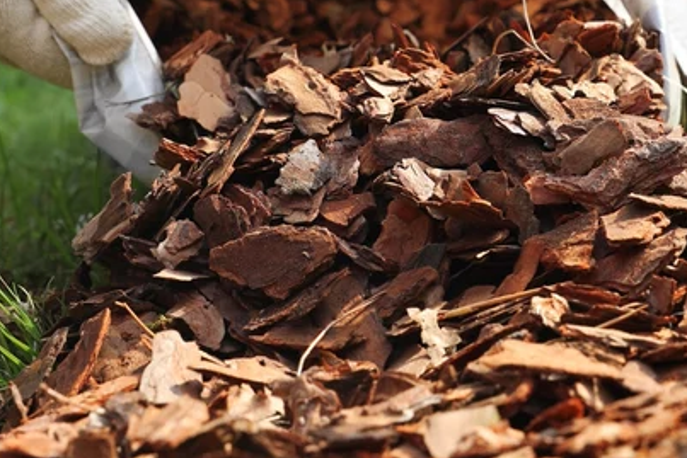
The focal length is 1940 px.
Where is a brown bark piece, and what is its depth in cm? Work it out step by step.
Pixel: (275, 259)
Endpoints: (213, 268), (338, 249)
Size in the image = sqrt((338 - 213)**2 + (268 - 249)**2) = 126 px
Real size ~ 5.4 cm
Distance from the camera = focal length * real size / size in the image = 1940 * 5.4 / 126 = 83.1 cm
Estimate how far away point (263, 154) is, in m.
0.880
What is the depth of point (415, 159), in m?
0.856
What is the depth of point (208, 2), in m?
1.070
